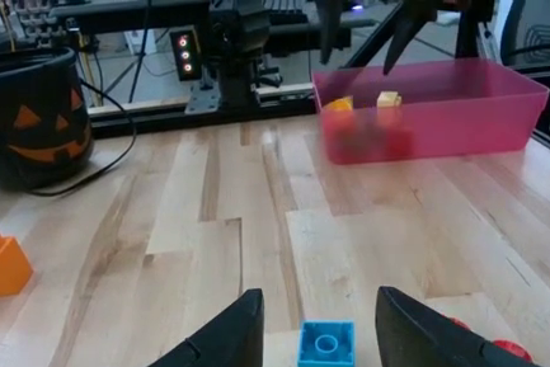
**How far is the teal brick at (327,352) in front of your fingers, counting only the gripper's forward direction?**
101 mm.

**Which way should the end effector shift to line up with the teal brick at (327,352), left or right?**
Right.

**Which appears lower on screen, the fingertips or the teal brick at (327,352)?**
The teal brick at (327,352).

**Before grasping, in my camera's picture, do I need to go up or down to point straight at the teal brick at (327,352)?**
Down.

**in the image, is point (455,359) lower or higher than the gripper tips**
Lower.

